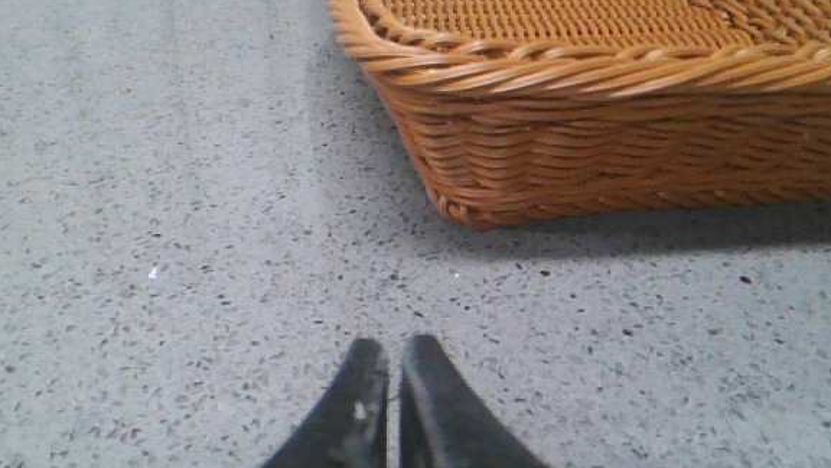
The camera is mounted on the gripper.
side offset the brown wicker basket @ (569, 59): 4.3 cm to the right.
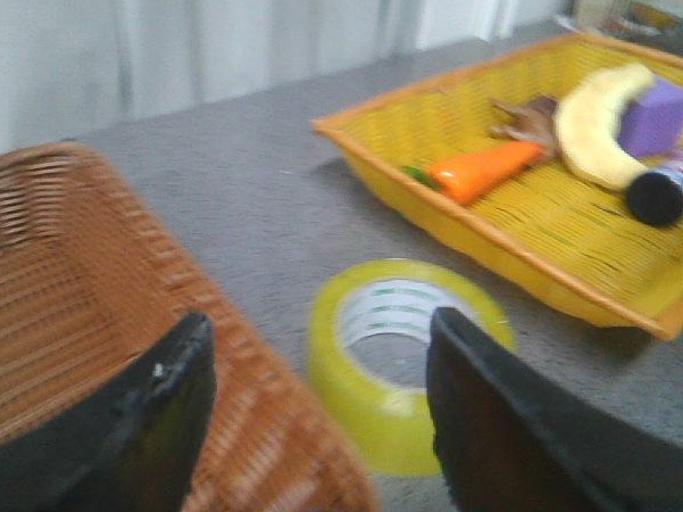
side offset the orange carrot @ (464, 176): 11.8 cm to the right.
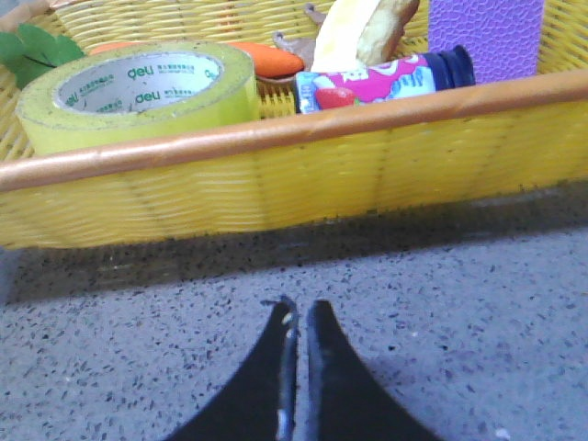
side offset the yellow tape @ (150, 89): 8.4 cm to the left.
